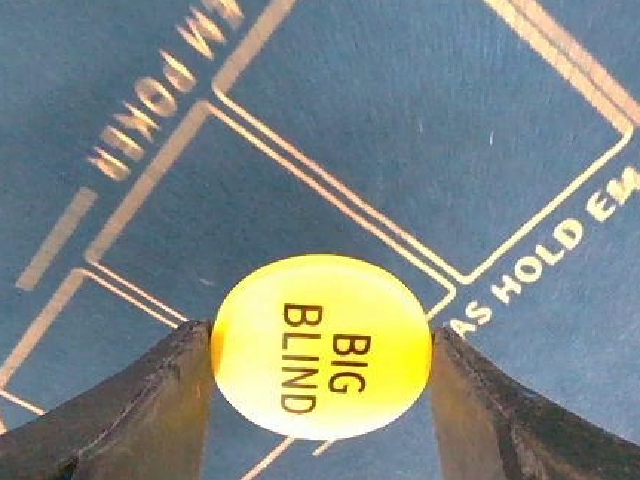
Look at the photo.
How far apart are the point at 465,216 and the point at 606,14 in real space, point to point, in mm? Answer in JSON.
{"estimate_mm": 60}
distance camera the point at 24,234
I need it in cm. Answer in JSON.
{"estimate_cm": 18.0}
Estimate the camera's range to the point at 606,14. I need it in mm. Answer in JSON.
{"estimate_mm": 150}
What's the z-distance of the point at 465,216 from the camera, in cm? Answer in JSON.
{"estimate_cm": 17.6}
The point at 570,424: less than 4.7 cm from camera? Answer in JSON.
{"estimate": false}
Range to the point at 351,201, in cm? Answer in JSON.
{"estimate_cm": 17.4}
